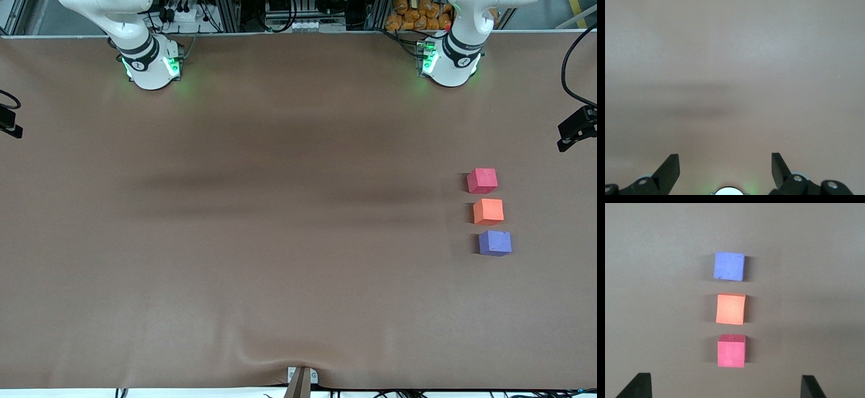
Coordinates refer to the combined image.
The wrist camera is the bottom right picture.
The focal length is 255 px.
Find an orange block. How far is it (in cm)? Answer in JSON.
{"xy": [731, 308], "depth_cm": 56.4}
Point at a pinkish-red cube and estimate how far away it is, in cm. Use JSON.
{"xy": [732, 351], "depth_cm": 57.0}
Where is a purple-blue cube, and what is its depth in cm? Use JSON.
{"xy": [729, 266], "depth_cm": 55.1}
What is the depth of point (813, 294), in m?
0.61
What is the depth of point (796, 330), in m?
0.62
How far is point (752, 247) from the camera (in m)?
0.60
